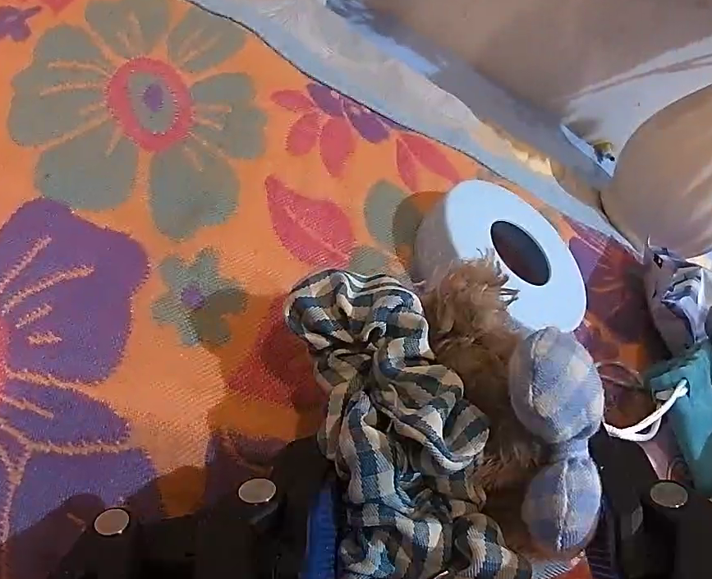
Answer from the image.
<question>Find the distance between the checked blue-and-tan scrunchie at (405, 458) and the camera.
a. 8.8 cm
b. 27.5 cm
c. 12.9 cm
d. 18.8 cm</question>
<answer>a.</answer>
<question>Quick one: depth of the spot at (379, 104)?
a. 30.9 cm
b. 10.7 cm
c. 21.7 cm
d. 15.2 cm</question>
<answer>c.</answer>
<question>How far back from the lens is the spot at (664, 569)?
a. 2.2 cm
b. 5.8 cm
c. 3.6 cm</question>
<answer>b.</answer>
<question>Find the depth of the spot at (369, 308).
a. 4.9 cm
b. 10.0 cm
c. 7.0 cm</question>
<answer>b.</answer>
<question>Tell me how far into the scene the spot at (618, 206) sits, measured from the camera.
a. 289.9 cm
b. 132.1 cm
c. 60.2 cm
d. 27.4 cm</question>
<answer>d.</answer>
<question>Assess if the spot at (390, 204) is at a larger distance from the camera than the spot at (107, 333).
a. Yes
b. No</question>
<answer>a.</answer>
